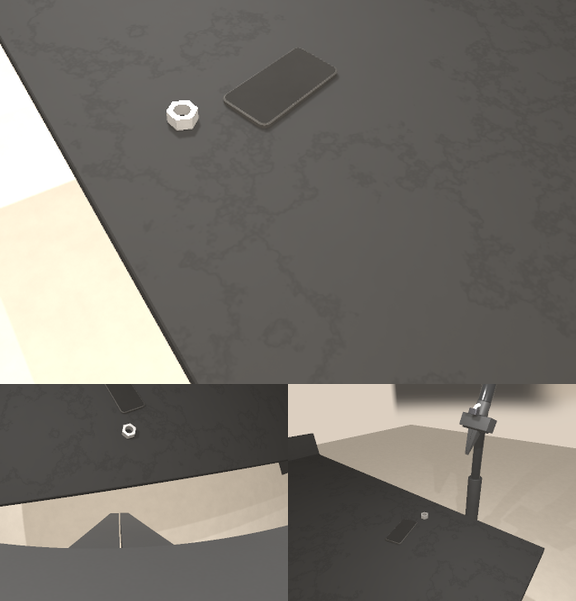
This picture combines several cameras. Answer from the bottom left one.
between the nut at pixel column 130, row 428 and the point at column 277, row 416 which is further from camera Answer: The point at column 277, row 416.
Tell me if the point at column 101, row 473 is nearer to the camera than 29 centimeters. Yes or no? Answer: No.
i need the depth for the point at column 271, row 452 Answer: Approximately 58.0 centimeters.
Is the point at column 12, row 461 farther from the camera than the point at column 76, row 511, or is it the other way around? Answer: The point at column 76, row 511.
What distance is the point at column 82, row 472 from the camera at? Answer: Approximately 43.5 centimeters.
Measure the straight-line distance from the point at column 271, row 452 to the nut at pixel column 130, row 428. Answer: Approximately 50.7 centimeters.
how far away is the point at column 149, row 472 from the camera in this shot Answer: Approximately 46.9 centimeters.
